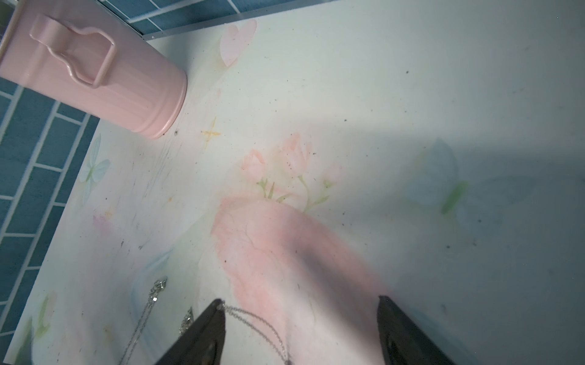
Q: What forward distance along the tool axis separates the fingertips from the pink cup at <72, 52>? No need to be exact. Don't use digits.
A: Five inches
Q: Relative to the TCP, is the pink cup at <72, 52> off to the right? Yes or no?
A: No
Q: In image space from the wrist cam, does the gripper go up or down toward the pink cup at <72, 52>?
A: Up
